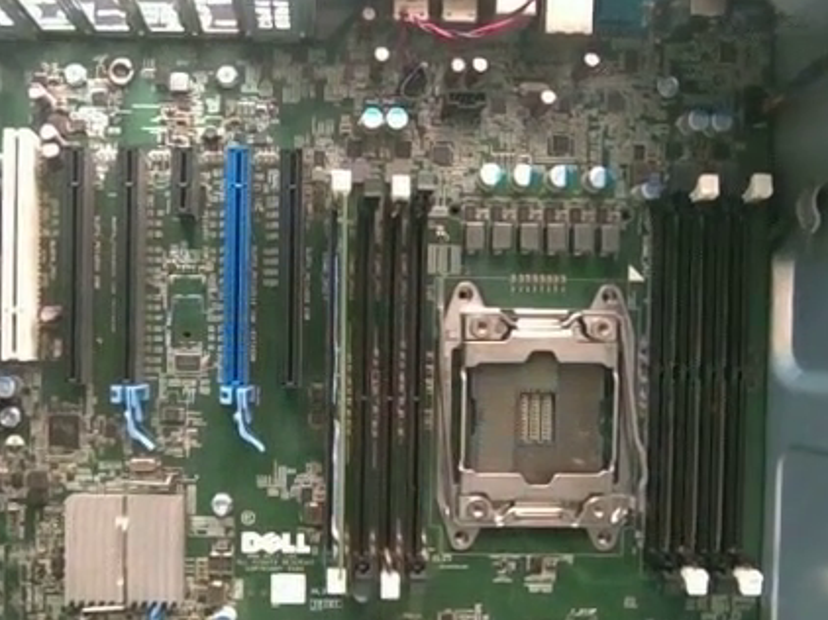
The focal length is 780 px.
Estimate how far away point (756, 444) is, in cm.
30.3
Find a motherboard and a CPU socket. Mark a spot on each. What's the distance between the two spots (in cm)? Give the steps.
Motherboard: at (360, 332), depth ≈ 30.0 cm
CPU socket: at (534, 377), depth ≈ 29.9 cm
Difference in the image plane ≈ 7.0 cm
Depth difference = 30.0 − 29.9 = 0.1 cm
Total distance = √(difference in the image plane² + depth difference²) = √(7.0² + 0.1²) = 7.0 cm
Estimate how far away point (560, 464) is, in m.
0.301
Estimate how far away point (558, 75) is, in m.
0.299
